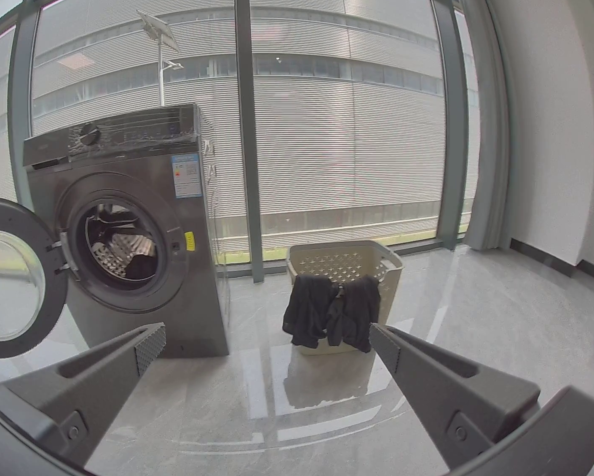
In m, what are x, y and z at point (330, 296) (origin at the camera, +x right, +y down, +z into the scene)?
(0.096, 0.168, 0.627)

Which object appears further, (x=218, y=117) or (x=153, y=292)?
(x=218, y=117)

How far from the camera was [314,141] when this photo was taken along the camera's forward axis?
1.156 metres

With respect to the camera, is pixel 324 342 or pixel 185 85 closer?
pixel 324 342

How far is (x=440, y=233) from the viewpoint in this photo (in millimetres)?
1652

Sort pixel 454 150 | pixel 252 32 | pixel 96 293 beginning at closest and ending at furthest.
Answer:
pixel 96 293, pixel 252 32, pixel 454 150

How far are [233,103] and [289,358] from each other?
1.202 metres

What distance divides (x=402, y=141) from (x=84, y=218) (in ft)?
5.510

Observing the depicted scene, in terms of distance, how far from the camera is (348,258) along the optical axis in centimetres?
90.2

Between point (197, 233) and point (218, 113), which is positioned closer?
point (197, 233)

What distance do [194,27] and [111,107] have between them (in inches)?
25.75

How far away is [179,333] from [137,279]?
0.242 meters

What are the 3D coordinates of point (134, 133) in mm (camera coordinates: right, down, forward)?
(-389, -251, 402)

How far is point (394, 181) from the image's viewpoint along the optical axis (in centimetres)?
139.6

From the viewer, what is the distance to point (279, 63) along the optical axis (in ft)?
3.050

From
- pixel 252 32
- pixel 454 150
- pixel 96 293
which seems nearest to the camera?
pixel 96 293

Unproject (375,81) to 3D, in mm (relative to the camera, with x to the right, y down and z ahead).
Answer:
(509, -918, 1107)

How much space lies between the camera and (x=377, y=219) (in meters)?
1.475

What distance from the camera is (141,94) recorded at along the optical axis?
2.751ft

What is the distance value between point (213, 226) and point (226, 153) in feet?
1.988

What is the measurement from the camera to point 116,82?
2.504 feet

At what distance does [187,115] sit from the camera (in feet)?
1.413

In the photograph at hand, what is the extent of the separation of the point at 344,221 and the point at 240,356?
995 mm
